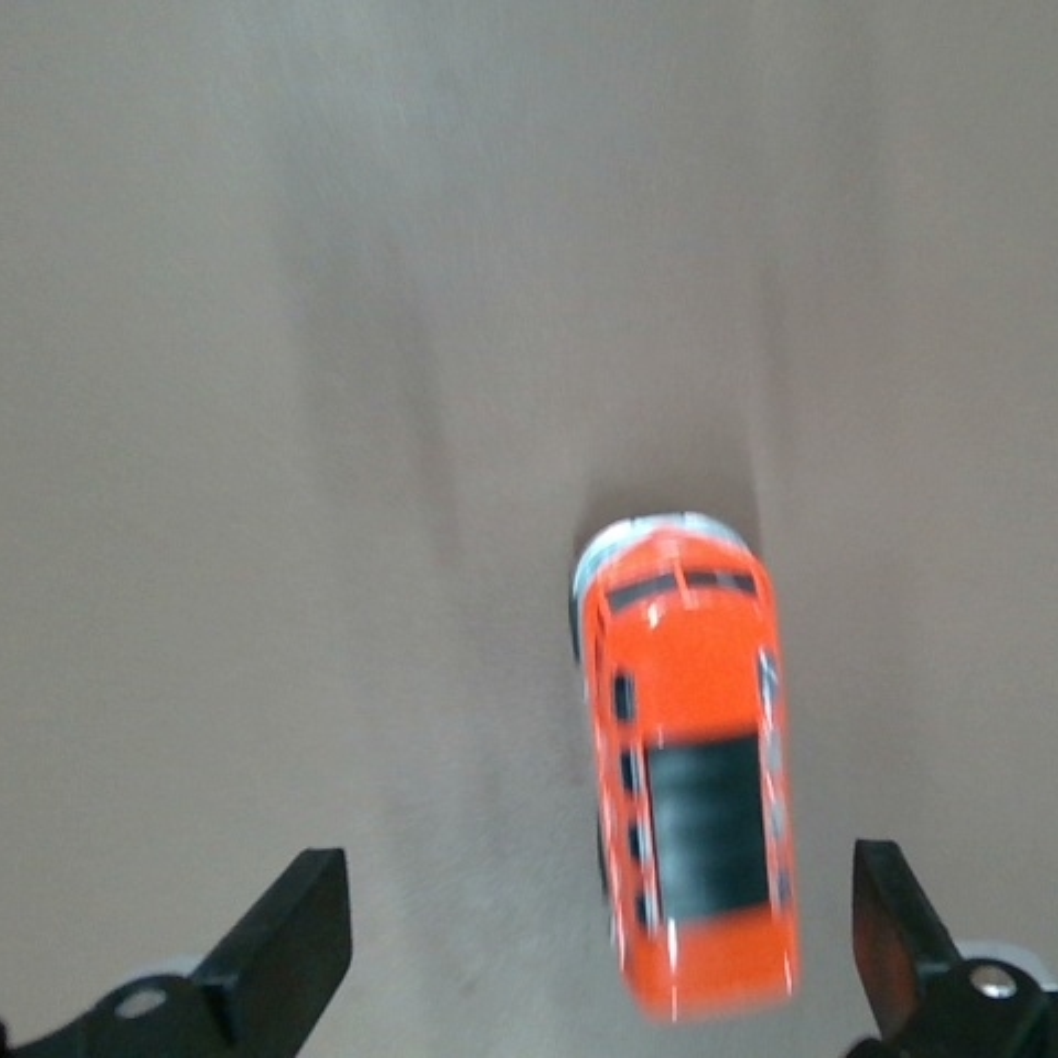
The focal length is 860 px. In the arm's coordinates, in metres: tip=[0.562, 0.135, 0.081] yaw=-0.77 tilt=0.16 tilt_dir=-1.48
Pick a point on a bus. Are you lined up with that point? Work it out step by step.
Bus: at (693, 805)
Where the gripper would land: (595, 768)
Error right in the image ≈ 0.022 m
Error up in the image ≈ -0.005 m
Image right, in the arm's axes = (cos(yaw), sin(yaw)) = (cos(-0.77), sin(-0.77)) = (0.718, -0.696)
Image up, in the arm's axes = (-sin(yaw), cos(yaw)) = (0.696, 0.718)
Move = error right × image right + error up × image up = 0.022 × (0.718, -0.696) + (-0.005) × (0.696, 0.718) = (0.012, -0.019) m
New position = tip + move = (0.562, 0.135) + (0.012, -0.019) = (0.574, 0.116) m
Length of the move = √(0.012² + (-0.019)²) = 0.022 m
Lined up (within 0.02 m)? 0.022 ≥ 0.02, so no
